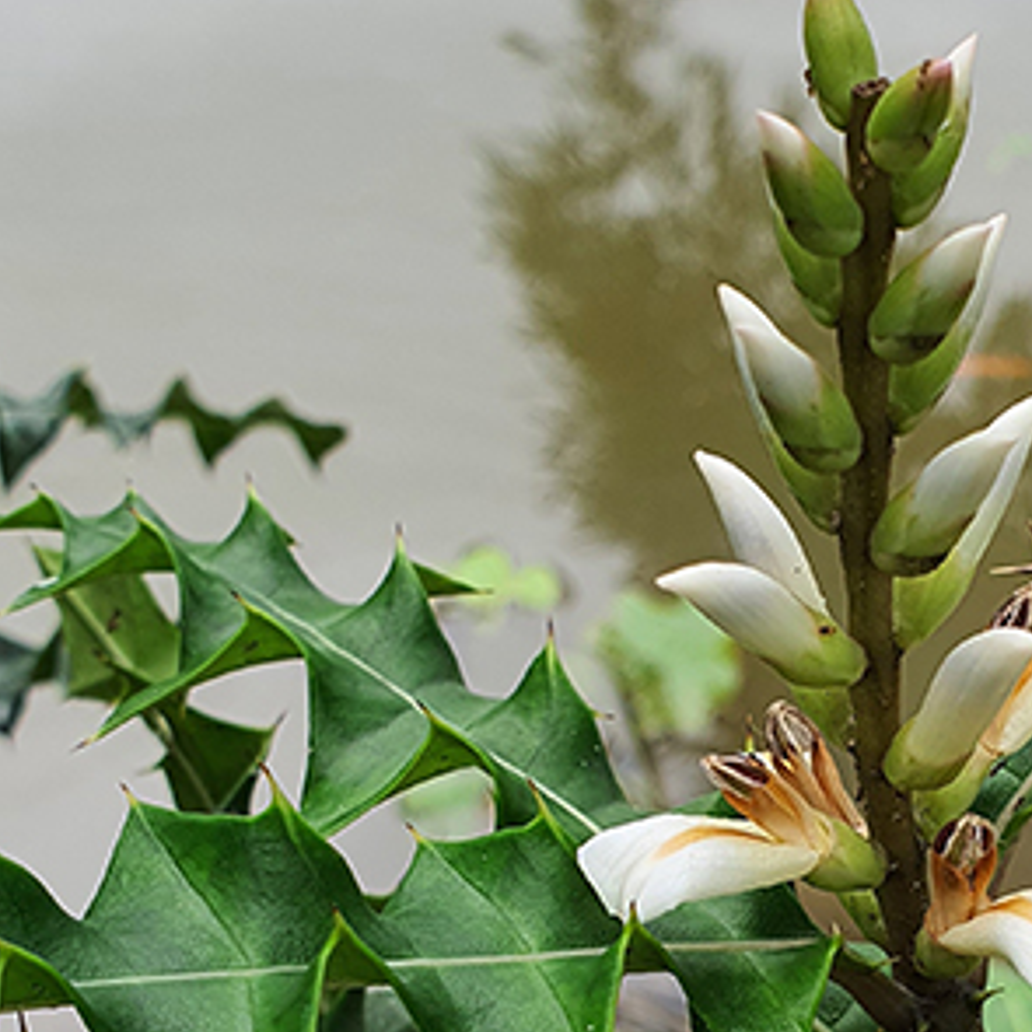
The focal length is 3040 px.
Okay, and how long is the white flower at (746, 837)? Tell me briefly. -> Best guess, 24 mm.
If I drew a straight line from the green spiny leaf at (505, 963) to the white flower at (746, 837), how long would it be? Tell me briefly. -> 29 mm or so.
